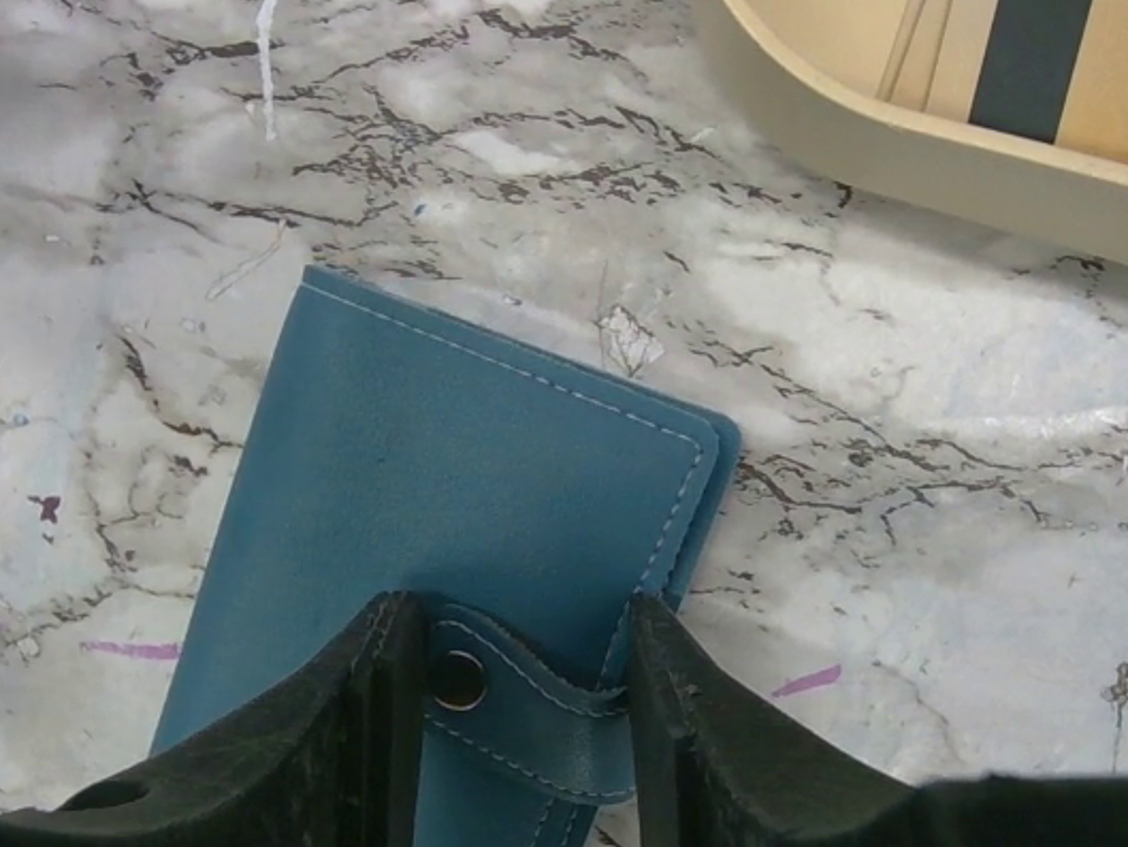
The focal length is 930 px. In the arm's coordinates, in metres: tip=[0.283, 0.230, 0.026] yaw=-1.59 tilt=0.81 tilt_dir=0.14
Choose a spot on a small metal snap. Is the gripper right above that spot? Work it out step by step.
Small metal snap: at (455, 675)
Where the gripper would land: (529, 611)
Offset right in the image ≈ -0.012 m
Offset up in the image ≈ -0.010 m
Image right, in the arm's axes = (cos(yaw), sin(yaw)) = (cos(-1.59), sin(-1.59)) = (-0.019, -1.000)
Image up, in the arm's axes = (-sin(yaw), cos(yaw)) = (1.000, -0.019)
Move = offset right × image right + offset up × image up = -0.012 × (-0.019, -1.000) + (-0.010) × (1.000, -0.019) = (-0.010, 0.012) m
Goal = tip + move = (0.283, 0.230) + (-0.010, 0.012) = (0.273, 0.242) m
Length of the move = √((-0.010)² + 0.012²) = 0.016 m
Lined up (within 0.02 m)? 0.016 < 0.02, so yes
